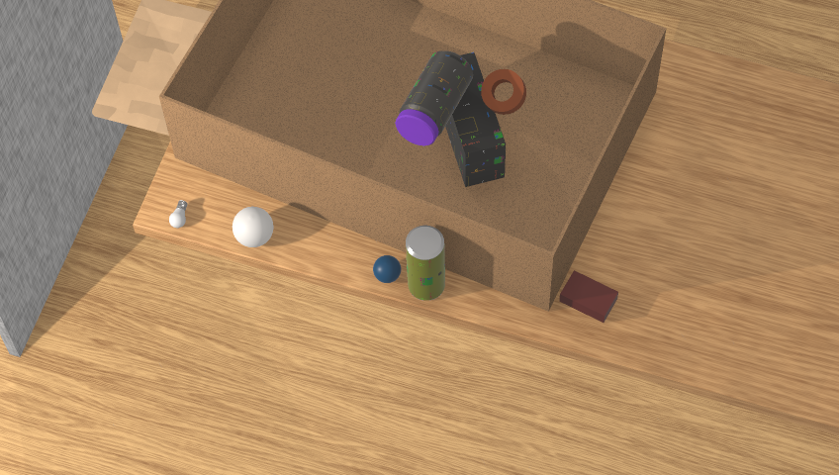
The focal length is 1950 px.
Q: If you measured straight from the ball at 252,227 to the point at 579,340 with a ruler, what would you get (feet)?
A: 1.6
Q: Under 20ft from the camera, the box at 476,134? Yes or no?
A: Yes
Q: Measure the straight-line distance from the can at 425,262 to the box at 476,134. Measure in feet.
A: 0.7
Q: camera to the point at 450,35 distance pls
Measure in feet.
A: 9.7
